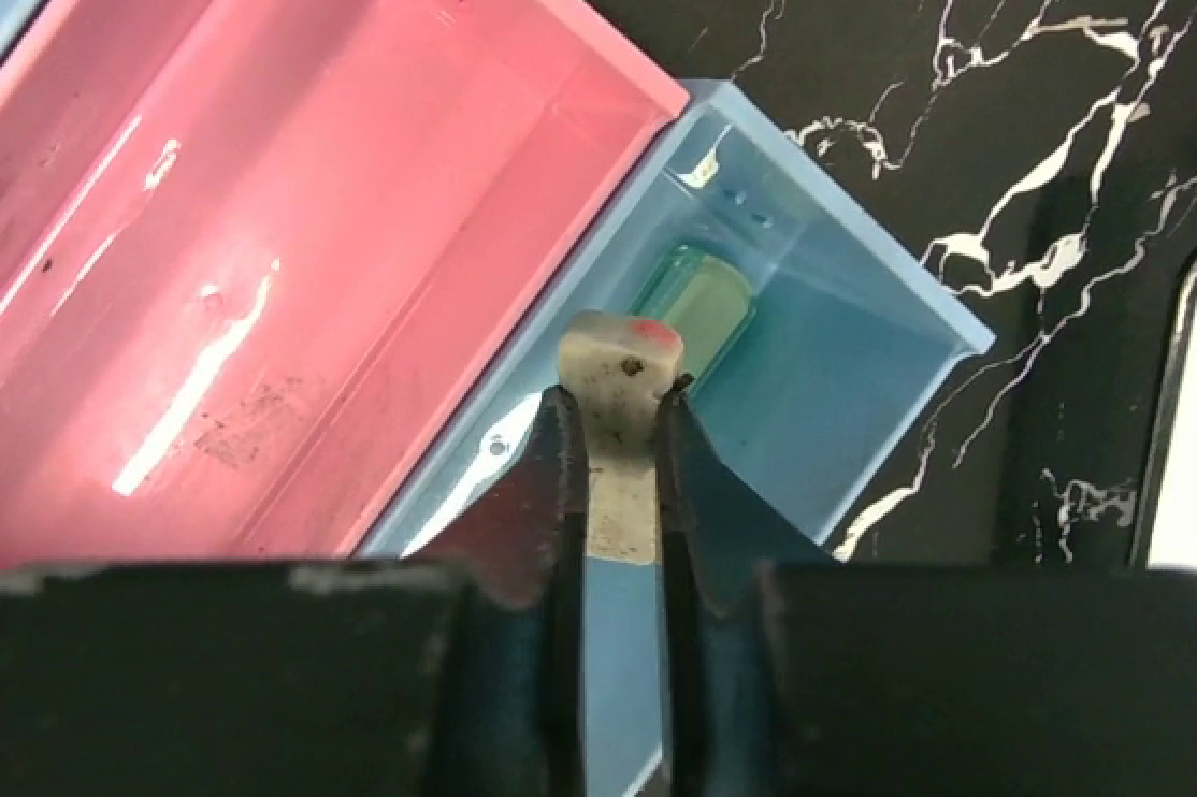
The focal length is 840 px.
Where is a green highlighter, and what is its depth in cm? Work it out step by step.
Pixel: (697, 293)
Opposite edges: (653, 275), (734, 340)
Span in the image = sqrt((734 - 653)^2 + (340 - 275)^2) = 104 px
Physical span ≈ 2.5 cm
Distance = focal length * physical span / span in the image = 840 * 2.5 / 104 = 20.2 cm
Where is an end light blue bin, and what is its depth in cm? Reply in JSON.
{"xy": [854, 336], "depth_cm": 18.2}
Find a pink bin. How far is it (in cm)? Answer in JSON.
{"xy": [267, 185], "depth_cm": 17.8}
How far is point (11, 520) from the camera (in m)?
0.178
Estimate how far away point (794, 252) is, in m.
0.185
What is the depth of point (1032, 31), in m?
0.232
